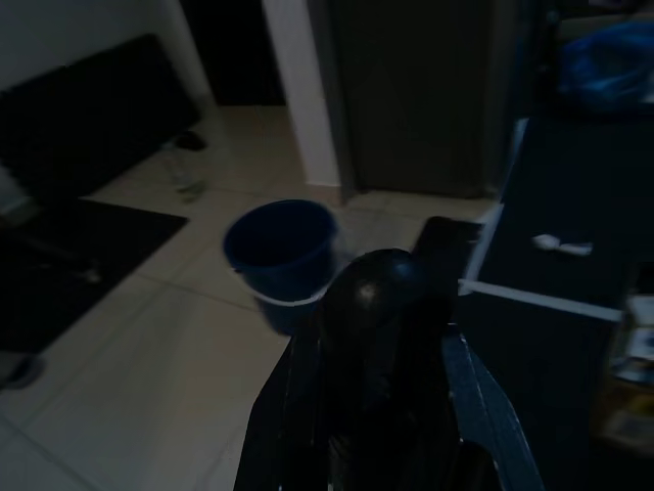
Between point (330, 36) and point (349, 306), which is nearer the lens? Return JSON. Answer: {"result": "point (349, 306)"}
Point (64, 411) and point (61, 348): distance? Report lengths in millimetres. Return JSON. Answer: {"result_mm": 214}
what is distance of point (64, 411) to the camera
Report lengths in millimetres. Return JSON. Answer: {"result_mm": 931}
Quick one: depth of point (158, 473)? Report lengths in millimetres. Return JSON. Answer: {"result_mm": 795}
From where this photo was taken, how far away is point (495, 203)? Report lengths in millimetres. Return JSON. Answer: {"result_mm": 1220}
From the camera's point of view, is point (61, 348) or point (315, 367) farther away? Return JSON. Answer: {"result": "point (61, 348)"}
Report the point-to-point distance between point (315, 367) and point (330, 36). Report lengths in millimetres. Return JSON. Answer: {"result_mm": 1167}
